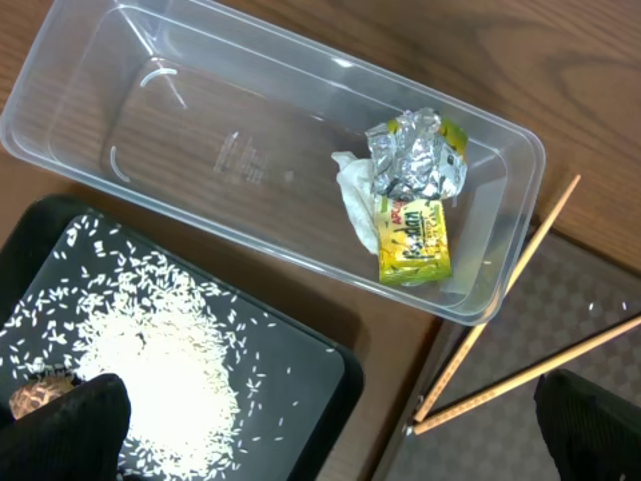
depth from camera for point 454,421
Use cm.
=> 34.8
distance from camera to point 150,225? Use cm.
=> 35.2
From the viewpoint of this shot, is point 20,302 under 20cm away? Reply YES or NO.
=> NO
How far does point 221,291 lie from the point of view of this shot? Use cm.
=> 34.7
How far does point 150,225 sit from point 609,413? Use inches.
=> 13.3
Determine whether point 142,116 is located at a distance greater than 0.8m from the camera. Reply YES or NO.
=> NO
